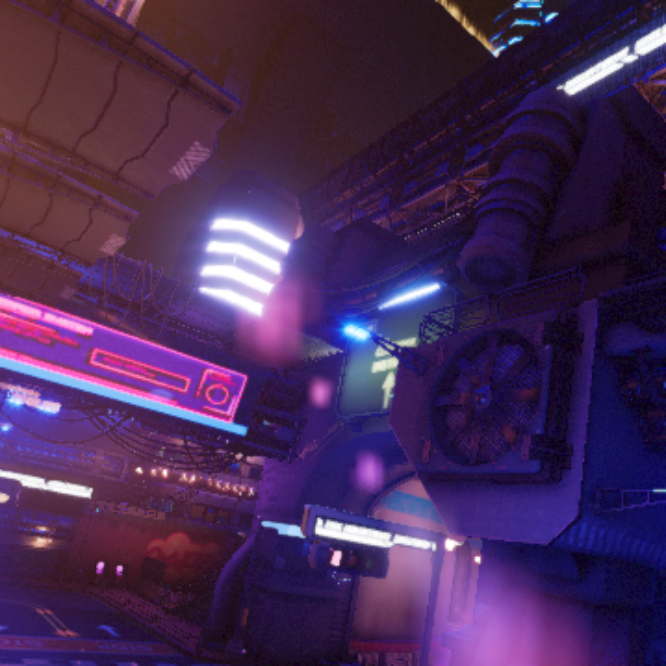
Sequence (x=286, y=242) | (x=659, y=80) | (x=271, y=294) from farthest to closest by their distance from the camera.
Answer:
(x=286, y=242)
(x=659, y=80)
(x=271, y=294)

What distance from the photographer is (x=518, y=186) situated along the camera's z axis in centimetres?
2307

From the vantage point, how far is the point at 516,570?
55.1 ft

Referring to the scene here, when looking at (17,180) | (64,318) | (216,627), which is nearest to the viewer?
(17,180)

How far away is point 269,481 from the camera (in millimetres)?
34857

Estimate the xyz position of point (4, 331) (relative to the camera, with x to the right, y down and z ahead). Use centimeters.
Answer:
(-1368, 12, 2533)

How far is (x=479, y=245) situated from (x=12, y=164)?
1486 centimetres

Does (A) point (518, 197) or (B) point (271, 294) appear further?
(B) point (271, 294)

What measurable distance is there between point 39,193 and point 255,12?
262 feet

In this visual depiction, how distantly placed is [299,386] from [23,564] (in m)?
25.2

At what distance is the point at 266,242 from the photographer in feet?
206

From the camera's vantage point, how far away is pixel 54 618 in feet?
101

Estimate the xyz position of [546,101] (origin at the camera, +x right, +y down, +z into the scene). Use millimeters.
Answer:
(8492, -8902, 25177)

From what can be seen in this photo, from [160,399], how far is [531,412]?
19448 millimetres

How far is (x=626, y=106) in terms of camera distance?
26.9 m

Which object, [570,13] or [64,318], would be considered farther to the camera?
[570,13]

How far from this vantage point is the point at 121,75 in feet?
32.6

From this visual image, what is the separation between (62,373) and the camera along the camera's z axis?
87.1 feet

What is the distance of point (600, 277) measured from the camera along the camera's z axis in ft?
70.2

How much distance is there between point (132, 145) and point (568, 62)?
152 ft

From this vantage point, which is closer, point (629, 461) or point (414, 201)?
point (629, 461)

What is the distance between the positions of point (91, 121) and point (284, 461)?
25.8 metres

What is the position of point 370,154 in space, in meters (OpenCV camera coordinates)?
(3.97, -17.89, 65.68)
